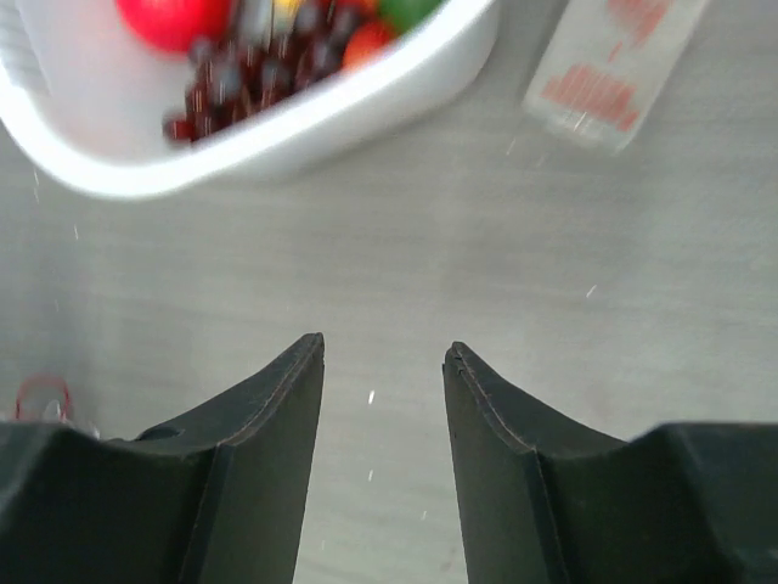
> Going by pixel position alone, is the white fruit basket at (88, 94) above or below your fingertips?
Above
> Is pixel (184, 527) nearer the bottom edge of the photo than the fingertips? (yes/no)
Yes
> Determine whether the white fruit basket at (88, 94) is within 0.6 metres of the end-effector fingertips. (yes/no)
Yes
